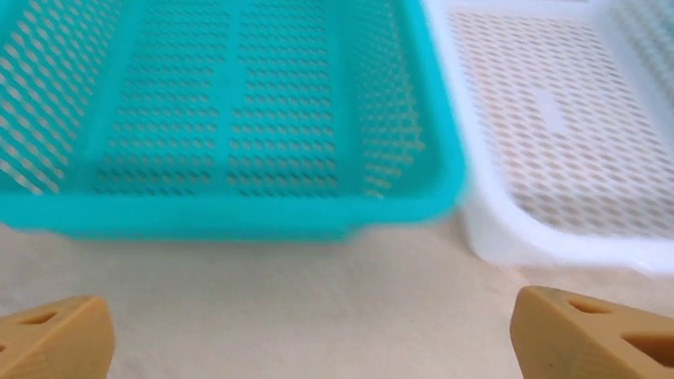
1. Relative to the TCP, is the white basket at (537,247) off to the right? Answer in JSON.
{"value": true}
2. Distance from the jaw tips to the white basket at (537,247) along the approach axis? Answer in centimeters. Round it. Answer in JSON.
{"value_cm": 8}
